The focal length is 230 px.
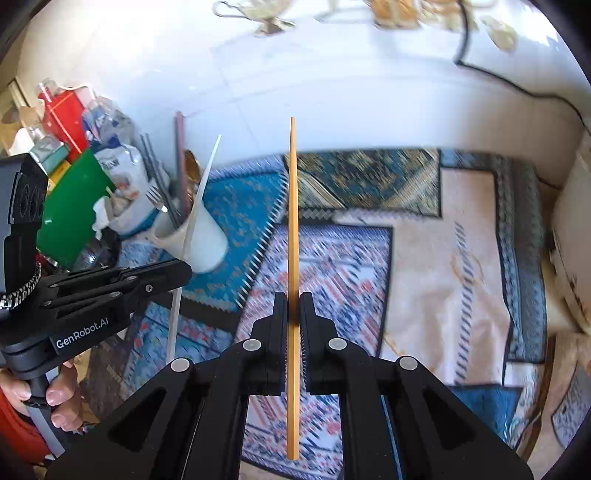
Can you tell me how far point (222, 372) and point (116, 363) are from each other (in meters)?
0.41

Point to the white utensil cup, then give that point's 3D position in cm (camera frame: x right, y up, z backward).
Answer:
(207, 240), at (-11.6, 0.5, -30.9)

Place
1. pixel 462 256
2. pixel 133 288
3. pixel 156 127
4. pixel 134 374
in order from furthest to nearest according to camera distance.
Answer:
pixel 156 127 > pixel 134 374 > pixel 462 256 > pixel 133 288

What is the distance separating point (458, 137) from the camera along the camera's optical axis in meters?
0.23

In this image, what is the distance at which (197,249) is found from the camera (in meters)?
0.30

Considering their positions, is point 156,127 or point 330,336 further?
point 156,127

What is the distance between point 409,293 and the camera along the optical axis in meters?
0.23

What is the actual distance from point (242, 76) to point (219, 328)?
0.35 m

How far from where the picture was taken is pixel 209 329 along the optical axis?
281 millimetres

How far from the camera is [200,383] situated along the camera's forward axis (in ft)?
0.20

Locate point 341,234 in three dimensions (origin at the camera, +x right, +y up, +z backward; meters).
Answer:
(0.071, 0.013, -0.304)

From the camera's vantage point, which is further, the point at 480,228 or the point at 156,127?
the point at 156,127

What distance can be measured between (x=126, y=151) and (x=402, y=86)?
45.4 cm

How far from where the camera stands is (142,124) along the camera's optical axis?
363mm

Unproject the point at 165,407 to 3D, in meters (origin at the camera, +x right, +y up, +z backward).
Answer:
(-0.034, -0.045, -0.043)

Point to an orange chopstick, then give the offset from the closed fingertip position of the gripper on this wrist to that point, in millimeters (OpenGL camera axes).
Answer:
(293, 221), offset (2, 50, -9)

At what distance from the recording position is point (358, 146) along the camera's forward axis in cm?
30.5

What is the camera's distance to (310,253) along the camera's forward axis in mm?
303

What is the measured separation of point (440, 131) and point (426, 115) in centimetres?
3.1

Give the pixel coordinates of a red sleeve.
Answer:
(14, 428)
